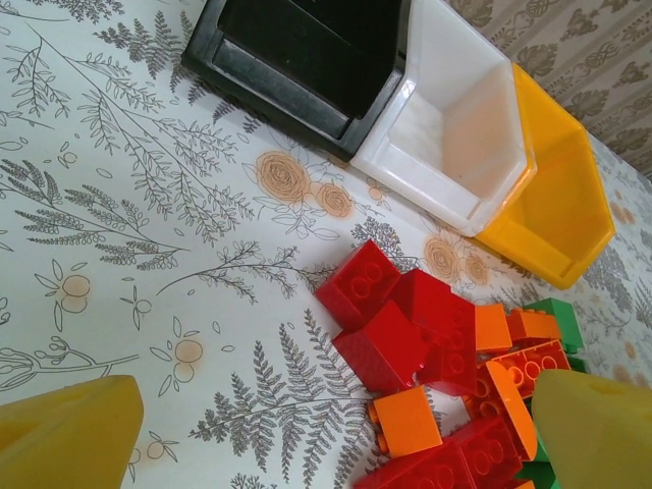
Input: Need to know how long the small red two-stud plastic brick at pixel (357, 289) is before moving on.
A) 5.2 centimeters
B) 3.1 centimeters
Output: A) 5.2 centimeters
Input: How much jaw opening does the orange brick at pixel (403, 415) require?
Output: 2.8 centimeters
Input: Compare the orange brick at pixel (403, 415) with the green block at pixel (557, 308): which one is closer to the camera?
A) the orange brick
B) the green block
Output: A) the orange brick
Input: How much is the width of the small red two-stud plastic brick at pixel (357, 289)?
A) 3.4 centimeters
B) 1.6 centimeters
Output: A) 3.4 centimeters
Input: How far does the orange brick at pixel (403, 415) sit from the small red two-stud plastic brick at pixel (357, 289)?
A) 7.4 centimeters
B) 2.5 centimeters
C) 4.3 centimeters
Output: A) 7.4 centimeters
Input: Can you tell how far the small red two-stud plastic brick at pixel (357, 289) is from the camera?
A) 23.8 centimeters
B) 36.9 centimeters
Output: A) 23.8 centimeters
